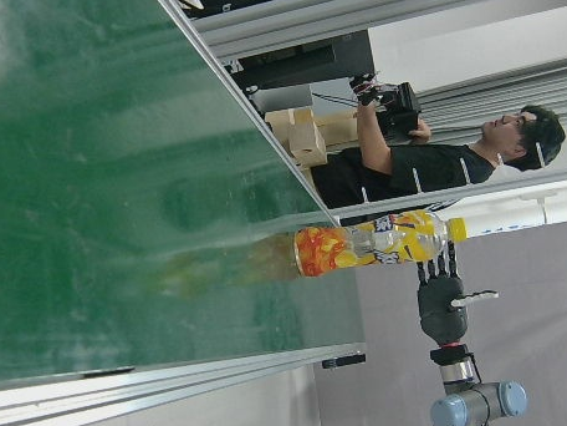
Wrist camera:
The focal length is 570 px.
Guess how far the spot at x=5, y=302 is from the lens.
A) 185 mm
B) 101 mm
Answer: A) 185 mm
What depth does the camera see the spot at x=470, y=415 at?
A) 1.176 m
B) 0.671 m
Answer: A) 1.176 m
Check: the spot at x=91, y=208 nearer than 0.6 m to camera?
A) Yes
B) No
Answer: A) Yes
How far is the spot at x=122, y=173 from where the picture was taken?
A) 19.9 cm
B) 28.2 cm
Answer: B) 28.2 cm
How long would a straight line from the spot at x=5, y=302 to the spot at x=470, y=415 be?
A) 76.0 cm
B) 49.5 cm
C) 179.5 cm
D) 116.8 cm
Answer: D) 116.8 cm
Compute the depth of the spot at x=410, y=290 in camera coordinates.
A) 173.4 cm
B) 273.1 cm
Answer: A) 173.4 cm
